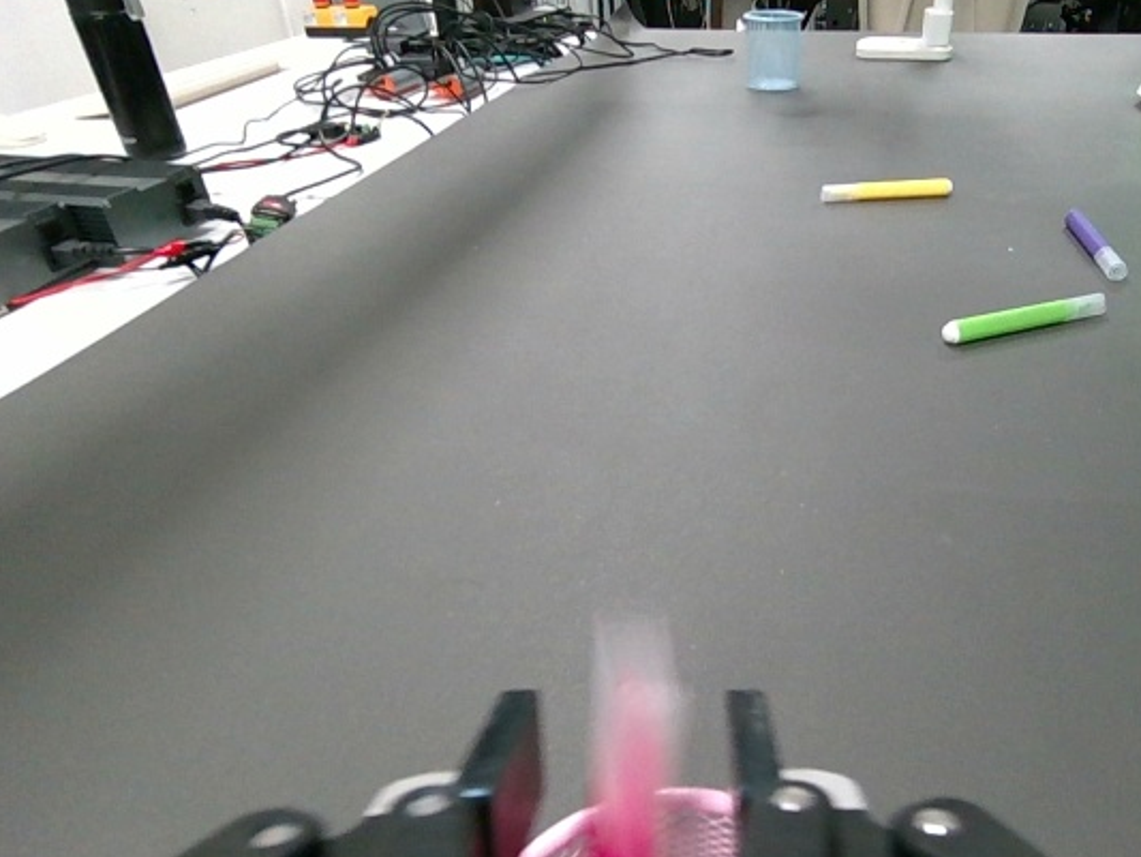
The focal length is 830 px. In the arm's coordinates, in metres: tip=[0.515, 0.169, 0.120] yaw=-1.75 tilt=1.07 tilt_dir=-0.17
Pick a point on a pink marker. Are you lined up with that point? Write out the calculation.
Pink marker: at (634, 795)
Where the gripper would land if lowered vertically: (643, 841)
Gap right in the picture: about -0.002 m
Gap up in the picture: about 0.008 m
Picture right, in the arm's axes = (cos(yaw), sin(yaw)) = (cos(-1.75), sin(-1.75)) = (-0.178, -0.984)
Picture up, in the arm's axes = (-sin(yaw), cos(yaw)) = (0.984, -0.178)
Move = gap right * picture right + gap up * picture up = -0.002 * (-0.178, -0.984) + 0.008 * (0.984, -0.178) = (0.008, 0.001) m
Target = tip + move = (0.515, 0.169) + (0.008, 0.001) = (0.523, 0.170) m
Length of the move = sqrt(0.008^2 + 0.001^2) = 0.008 m
Lined up (within 0.02 m)? 0.008 < 0.02, so yes
